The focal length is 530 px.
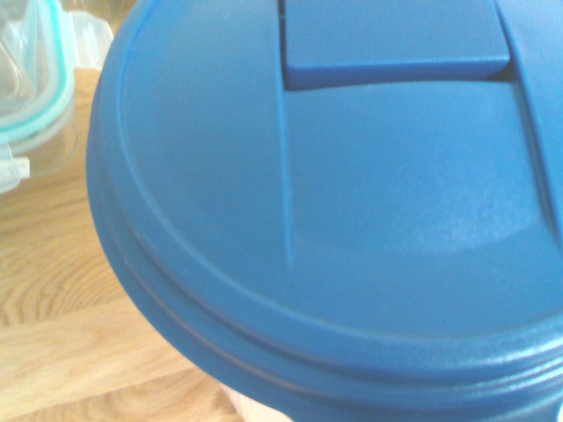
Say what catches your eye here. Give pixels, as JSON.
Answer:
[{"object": "blue lid", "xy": [335, 202]}]

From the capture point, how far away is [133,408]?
28.8cm

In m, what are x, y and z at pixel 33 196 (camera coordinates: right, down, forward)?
(-0.160, -0.006, 0.346)

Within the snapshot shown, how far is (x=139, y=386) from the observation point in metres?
0.293

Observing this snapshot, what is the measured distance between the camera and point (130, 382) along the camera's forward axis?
294 mm

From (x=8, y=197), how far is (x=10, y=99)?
75 mm

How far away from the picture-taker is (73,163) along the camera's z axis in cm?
35.8

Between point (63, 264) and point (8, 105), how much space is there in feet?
0.317

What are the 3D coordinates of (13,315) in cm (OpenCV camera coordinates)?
(-15.4, 6.3, 30.9)

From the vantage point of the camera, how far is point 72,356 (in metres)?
0.300

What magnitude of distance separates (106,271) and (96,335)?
3.8 centimetres

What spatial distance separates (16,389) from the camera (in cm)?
29.0

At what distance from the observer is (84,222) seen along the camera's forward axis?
338 millimetres

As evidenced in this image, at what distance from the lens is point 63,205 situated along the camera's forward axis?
344 millimetres
